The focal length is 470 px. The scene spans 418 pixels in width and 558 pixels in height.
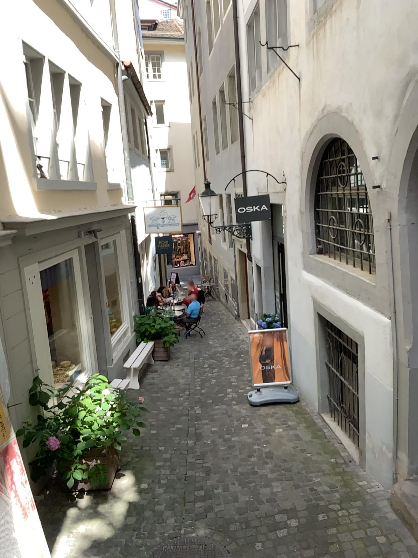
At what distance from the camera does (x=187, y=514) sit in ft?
14.8

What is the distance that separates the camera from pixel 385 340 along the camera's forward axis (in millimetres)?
4262

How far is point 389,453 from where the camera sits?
14.4 ft

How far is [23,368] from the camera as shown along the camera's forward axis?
482cm

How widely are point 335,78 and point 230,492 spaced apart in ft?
14.0

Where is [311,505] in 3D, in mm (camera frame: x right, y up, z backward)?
(952, -2139, -4375)

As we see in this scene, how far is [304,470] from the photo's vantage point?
4980 mm

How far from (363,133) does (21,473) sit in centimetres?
368

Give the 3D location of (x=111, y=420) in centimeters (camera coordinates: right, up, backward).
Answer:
(-104, -151, -492)

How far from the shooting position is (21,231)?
4.81 meters

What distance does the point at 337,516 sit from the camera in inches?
164

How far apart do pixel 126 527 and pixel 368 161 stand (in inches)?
156

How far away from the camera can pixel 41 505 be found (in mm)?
4629

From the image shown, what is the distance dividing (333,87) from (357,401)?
3220 mm

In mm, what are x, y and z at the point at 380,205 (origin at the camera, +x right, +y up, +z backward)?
(1460, 617, -3979)

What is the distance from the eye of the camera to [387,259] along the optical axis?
13.4 ft
